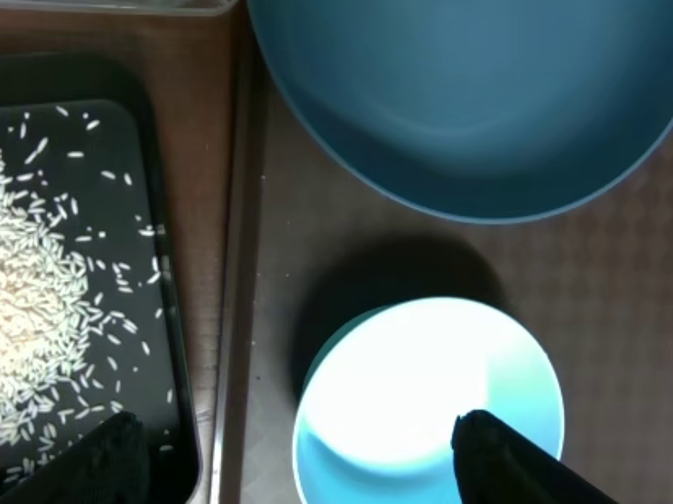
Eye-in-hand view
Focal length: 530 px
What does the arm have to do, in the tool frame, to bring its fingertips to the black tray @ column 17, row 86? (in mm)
118 millimeters to the left, 38 millimeters up, 159 millimeters forward
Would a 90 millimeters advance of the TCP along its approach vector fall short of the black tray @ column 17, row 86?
yes
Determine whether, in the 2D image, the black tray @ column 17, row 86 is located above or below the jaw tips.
above
